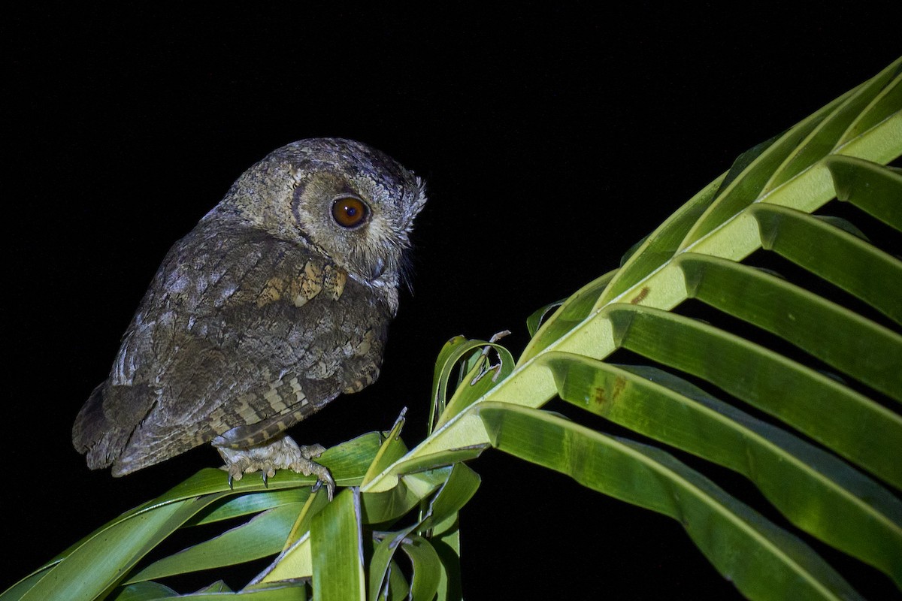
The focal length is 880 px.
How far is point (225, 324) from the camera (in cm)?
35.7
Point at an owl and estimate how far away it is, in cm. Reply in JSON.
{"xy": [261, 313], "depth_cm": 36.5}
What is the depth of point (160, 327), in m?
0.357
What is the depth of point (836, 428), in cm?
20.0
